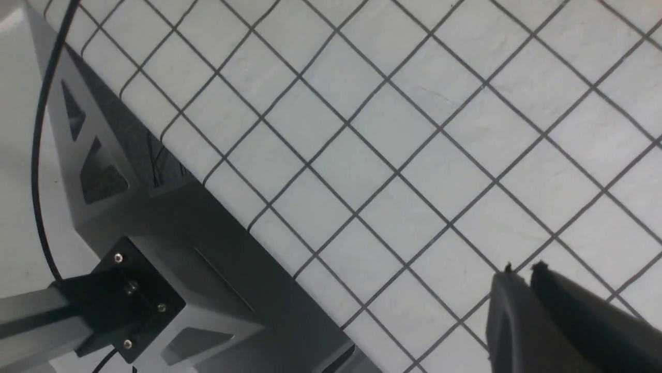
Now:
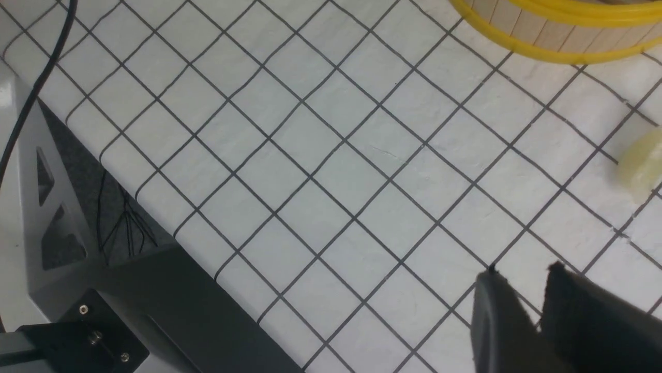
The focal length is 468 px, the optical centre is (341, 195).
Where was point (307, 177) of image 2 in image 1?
[343, 123]
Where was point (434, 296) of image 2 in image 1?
[487, 263]
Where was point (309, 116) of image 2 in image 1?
[345, 49]
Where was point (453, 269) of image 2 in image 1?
[511, 234]
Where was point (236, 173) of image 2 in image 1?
[264, 117]
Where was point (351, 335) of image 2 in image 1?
[391, 300]
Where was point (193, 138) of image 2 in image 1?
[216, 75]
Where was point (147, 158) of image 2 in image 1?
[168, 98]
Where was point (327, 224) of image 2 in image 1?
[366, 178]
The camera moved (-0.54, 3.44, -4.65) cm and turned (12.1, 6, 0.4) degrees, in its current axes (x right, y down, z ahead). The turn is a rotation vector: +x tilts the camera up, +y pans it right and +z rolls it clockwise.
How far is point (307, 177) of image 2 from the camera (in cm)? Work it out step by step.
In image 1: (343, 123)
Lens distortion: small
Without the rotation = (343, 123) rotated by (-12.1, -6, -0.4) degrees = (294, 223)
Parallax in y = 223 - 177 = 46 px
Pixels from centre = 223 - 195 = 28 px
Depth = (focal length * move down - pixels from centre * move ahead) / parallax = (468 * 3.44 - 28 * (-4.65)) / 46 = (1609.92 - (-130.2)) / 46 = 1740.12 / 46 = 37.8 cm
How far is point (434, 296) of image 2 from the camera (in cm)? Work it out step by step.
In image 1: (487, 263)
Lens distortion: small
Without the rotation = (487, 263) rotated by (-12.1, -6, -0.4) degrees = (442, 364)
Parallax in y = 364 - 296 = 68 px
Pixels from centre = 364 - 195 = 169 px
Depth = (focal length * move down - pixels from centre * move ahead) / parallax = (468 * 3.44 - 169 * (-4.65)) / 68 = (1609.92 - (-785.85)) / 68 = 2395.77 / 68 = 35.2 cm
